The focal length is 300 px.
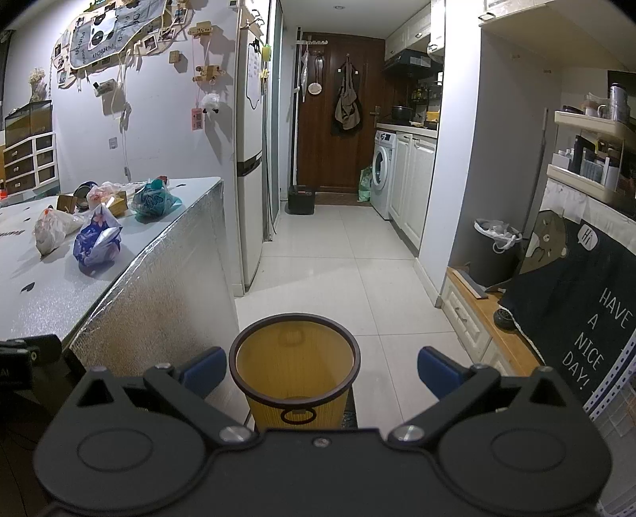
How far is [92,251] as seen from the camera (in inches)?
10.87

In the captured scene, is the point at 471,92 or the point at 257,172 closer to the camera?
the point at 471,92

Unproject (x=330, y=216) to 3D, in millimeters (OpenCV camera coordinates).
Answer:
(39, -554, 2729)

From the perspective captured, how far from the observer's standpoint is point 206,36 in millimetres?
881

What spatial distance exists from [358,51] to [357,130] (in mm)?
958

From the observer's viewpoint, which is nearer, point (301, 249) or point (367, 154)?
point (301, 249)

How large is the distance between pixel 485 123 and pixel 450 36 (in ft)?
2.011

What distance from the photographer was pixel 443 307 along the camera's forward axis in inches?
59.48

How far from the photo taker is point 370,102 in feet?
9.373

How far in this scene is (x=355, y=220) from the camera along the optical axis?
8.777 feet

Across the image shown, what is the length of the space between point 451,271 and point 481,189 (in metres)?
0.436

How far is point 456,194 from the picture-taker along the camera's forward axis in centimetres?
131.7

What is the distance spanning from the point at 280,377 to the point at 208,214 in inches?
16.38

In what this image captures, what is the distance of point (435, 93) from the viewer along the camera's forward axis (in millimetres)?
2288

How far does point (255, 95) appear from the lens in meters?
1.256

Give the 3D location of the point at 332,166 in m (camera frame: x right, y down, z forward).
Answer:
(0.078, -1.234, 3.193)

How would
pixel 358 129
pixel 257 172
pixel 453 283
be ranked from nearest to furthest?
pixel 453 283 → pixel 257 172 → pixel 358 129

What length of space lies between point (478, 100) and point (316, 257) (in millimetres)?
1391

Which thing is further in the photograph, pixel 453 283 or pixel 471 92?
pixel 453 283

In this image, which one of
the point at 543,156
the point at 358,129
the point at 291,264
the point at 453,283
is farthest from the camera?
the point at 358,129

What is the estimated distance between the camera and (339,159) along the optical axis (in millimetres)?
3156

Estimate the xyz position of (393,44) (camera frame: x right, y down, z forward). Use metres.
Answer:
(0.681, -2.343, 2.255)

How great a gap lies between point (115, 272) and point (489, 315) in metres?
1.235
